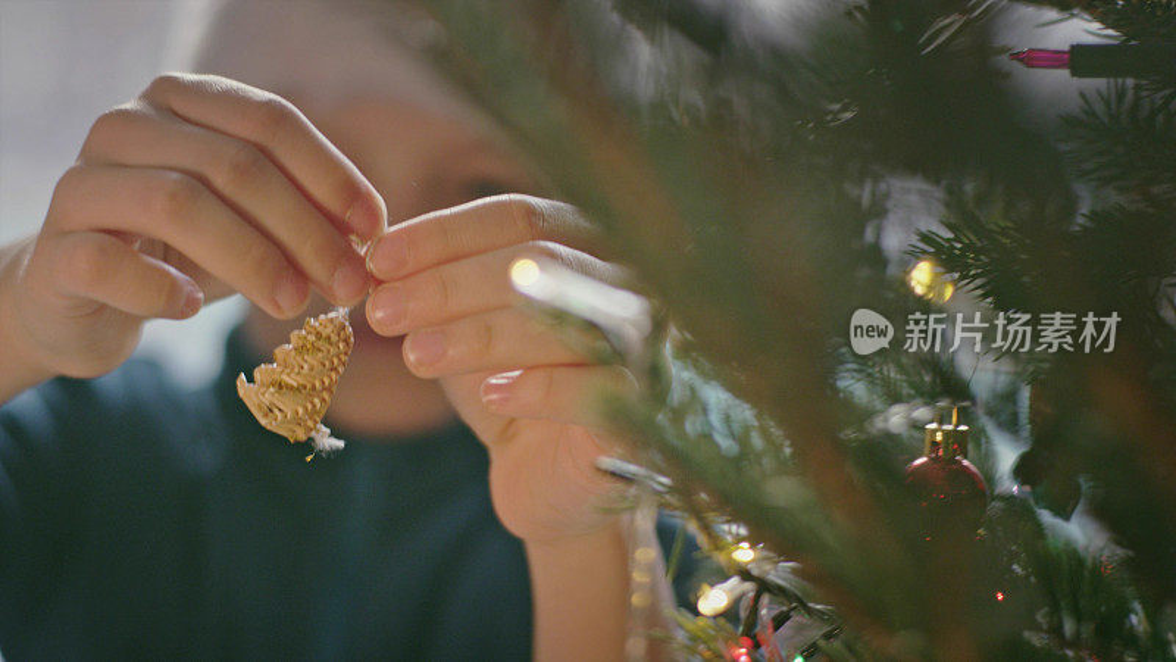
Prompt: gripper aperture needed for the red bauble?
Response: ~3.0 centimetres

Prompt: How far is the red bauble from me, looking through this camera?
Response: ~33.2 centimetres

